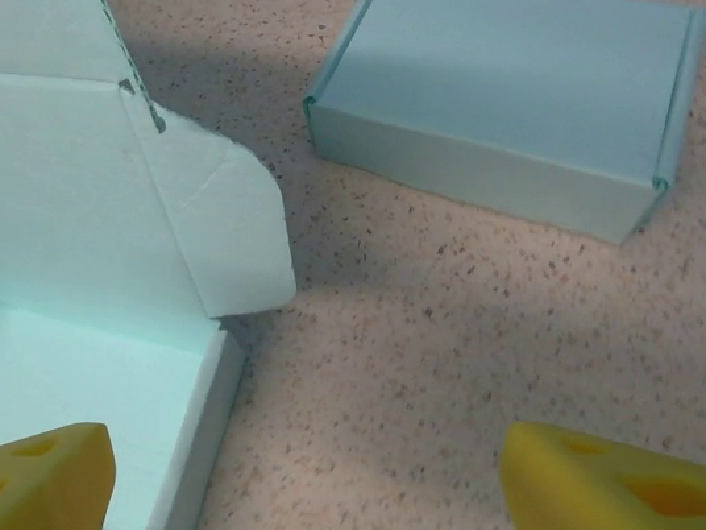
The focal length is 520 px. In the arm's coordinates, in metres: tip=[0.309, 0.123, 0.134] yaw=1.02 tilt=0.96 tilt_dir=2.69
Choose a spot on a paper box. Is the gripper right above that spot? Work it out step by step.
Paper box: at (523, 99)
Going straight down, the gripper lands at: (350, 492)
Error right in the picture ≈ 0.084 m
Error up in the picture ≈ 0.149 m
Picture right, in the arm's axes = (cos(yaw), sin(yaw)) = (cos(1.02), sin(1.02)) = (0.523, 0.852)
Picture up, in the arm's axes = (-sin(yaw), cos(yaw)) = (-0.852, 0.523)
Move = error right * picture right + error up * picture up = 0.084 * (0.523, 0.852) + 0.149 * (-0.852, 0.523) = (-0.083, 0.149) m
Target = tip + move = (0.309, 0.123) + (-0.083, 0.149) = (0.226, 0.272) m
Length of the move = sqrt((-0.083)^2 + 0.149^2) = 0.171 m
Lined up (within 0.02 m)? 0.171 >= 0.02, so no
